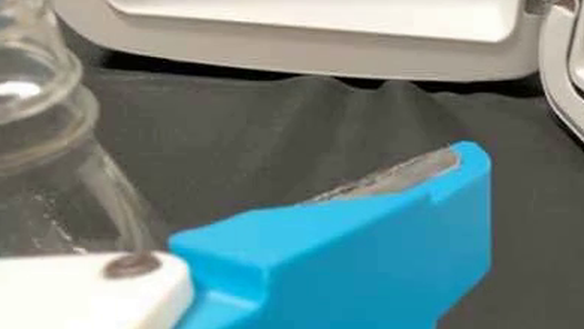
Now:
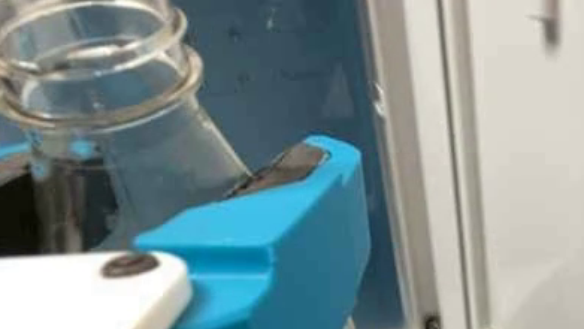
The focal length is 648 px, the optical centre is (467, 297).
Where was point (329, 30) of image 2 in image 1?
out of view
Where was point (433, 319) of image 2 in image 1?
out of view
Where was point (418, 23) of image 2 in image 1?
out of view
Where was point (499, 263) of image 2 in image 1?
out of view
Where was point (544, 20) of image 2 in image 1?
out of view
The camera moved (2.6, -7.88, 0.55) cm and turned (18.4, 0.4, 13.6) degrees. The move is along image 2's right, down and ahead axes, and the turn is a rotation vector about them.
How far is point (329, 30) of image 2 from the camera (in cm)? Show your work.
Match in image 1: out of view, so can't triangulate
Depth ≈ 45.3 cm
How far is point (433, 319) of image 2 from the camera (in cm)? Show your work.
Match in image 1: out of view, so can't triangulate
Depth ≈ 35.7 cm
